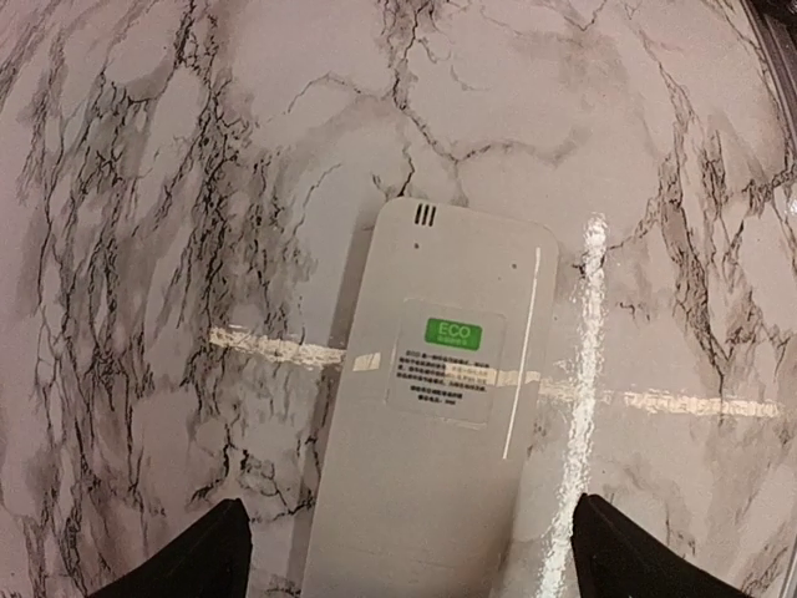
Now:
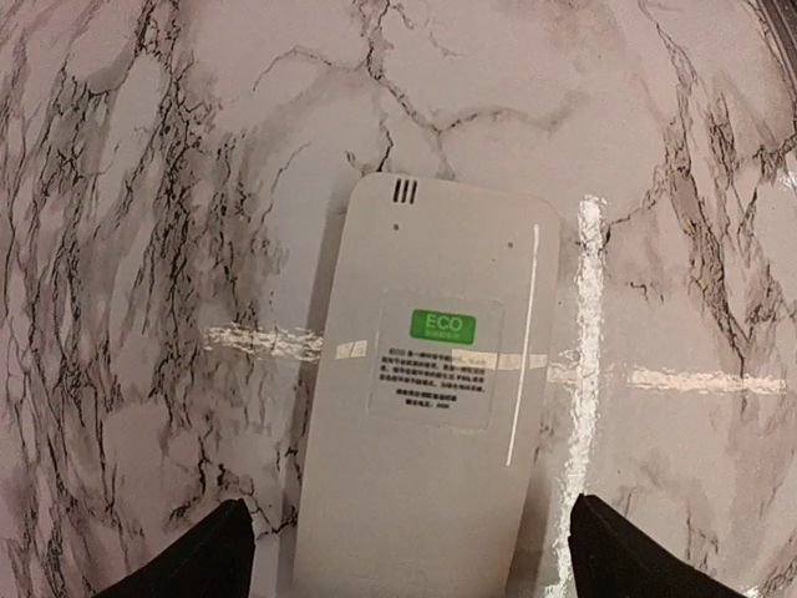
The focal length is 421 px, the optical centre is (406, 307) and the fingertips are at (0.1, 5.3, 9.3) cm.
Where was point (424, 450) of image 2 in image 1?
[432, 440]
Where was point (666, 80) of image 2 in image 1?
[665, 118]
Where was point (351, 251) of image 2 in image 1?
[376, 264]
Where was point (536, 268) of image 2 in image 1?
[535, 287]
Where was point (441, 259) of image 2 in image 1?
[454, 276]
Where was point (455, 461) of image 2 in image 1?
[458, 452]
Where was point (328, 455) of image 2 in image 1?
[347, 442]
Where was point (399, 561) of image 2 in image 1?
[403, 541]
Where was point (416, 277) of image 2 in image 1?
[432, 289]
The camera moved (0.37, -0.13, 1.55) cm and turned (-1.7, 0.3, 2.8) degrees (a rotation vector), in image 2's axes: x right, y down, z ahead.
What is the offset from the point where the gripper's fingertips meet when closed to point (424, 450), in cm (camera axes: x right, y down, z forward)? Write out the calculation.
In image 1: (432, 440)
Lens distortion: small
With the camera's turn undone = (432, 440) rotated by (1.7, -0.3, -2.8) degrees = (436, 425)
Shift in y = 425 - 450 = -25 px
Pixels from centre = 425 - 307 = 118 px
Depth = (focal length * move down - pixels from centre * move ahead) / shift = (421 * (-0.13) - 118 * 1.55) / (-25) = (-54.73 - 182.9) / (-25) = -237.63 / (-25) = 9.5 cm
Right of the camera ~ 0.4 cm
Down from the camera ~ 3.4 cm
From the fingertips = (right, down, depth) - fingertips = (0.4, 3.4, 9.5) - (0.1, 5.3, 9.3) = (0.3, -1.9, 0.2) cm
Would closing now pinch that exact spot? maybe
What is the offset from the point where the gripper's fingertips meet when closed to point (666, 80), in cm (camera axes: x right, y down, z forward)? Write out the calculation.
In image 1: (665, 118)
Lens distortion: too large to triangulate
Depth by eye ~ 12.6 cm
Right of the camera ~ 10.2 cm
Down from the camera ~ -8.9 cm
From the fingertips = (right, down, depth) - fingertips = (10.2, -8.9, 12.6) - (0.1, 5.3, 9.3) = (10.1, -14.2, 3.3) cm
Would closing now pinch that exact spot? no
